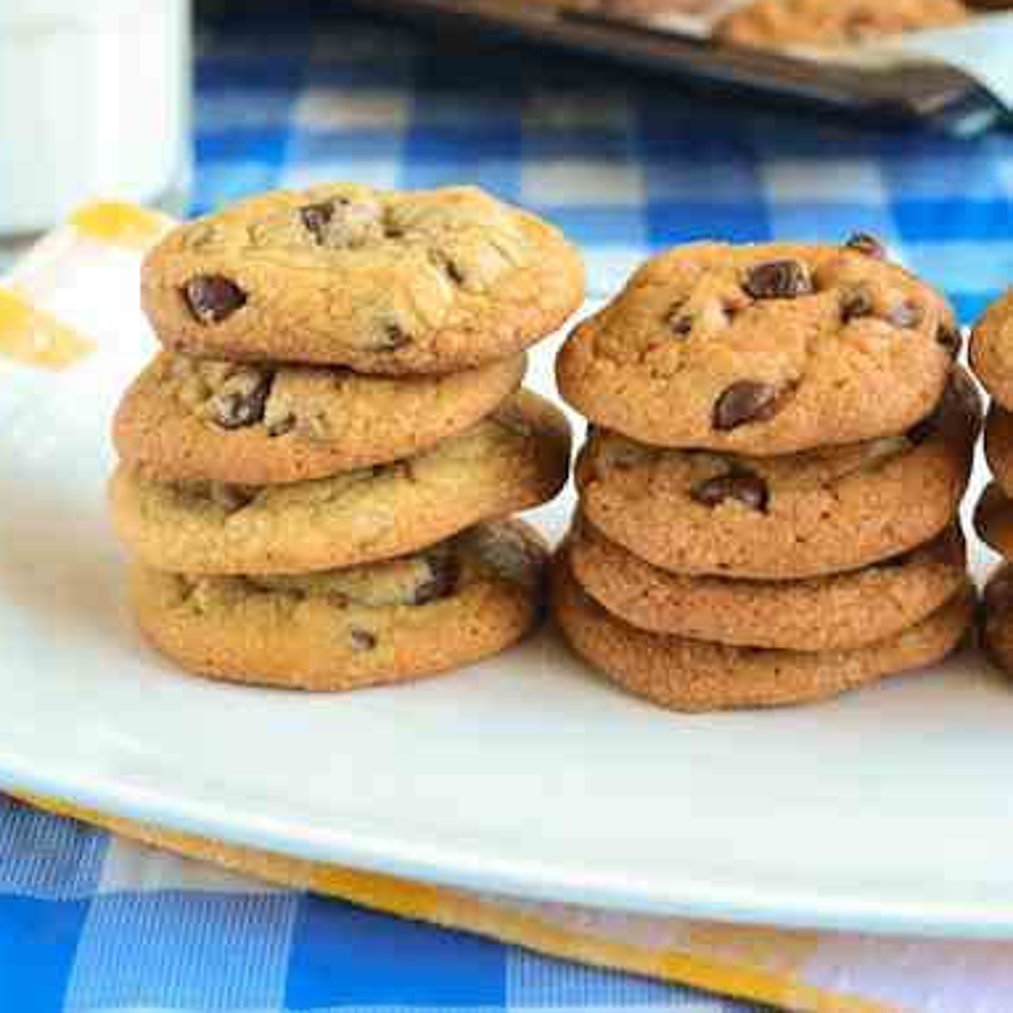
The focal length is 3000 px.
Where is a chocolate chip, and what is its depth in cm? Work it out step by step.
Position in the image: (733, 490)
Edge pixels: (691, 487), (768, 490)
Apparent size = sqrt((768 - 691)^2 + (490 - 487)^2) = 77 px
Real size ≈ 1.1 cm
Distance = focal length * real size / apparent size = 3000 * 1.1 / 77 = 42.9 cm
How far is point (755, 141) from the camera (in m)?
0.714
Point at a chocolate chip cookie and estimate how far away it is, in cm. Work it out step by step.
Position in the image: (347, 503)
Edge pixels: (130, 546), (564, 461)
Apparent size = sqrt((564 - 130)^2 + (546 - 461)^2) = 442 px
Real size ≈ 6.5 cm
Distance = focal length * real size / apparent size = 3000 * 6.5 / 442 = 44.1 cm
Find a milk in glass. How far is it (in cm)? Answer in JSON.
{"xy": [6, 6], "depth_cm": 63.5}
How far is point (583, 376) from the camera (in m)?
0.439
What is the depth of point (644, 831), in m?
0.411
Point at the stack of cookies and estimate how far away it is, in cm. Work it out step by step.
Position in the image: (345, 435)
Edge pixels: (260, 683), (424, 197)
Apparent size = sqrt((424 - 260)^2 + (683 - 197)^2) = 513 px
Real size ≈ 7.5 cm
Distance = focal length * real size / apparent size = 3000 * 7.5 / 513 = 43.9 cm
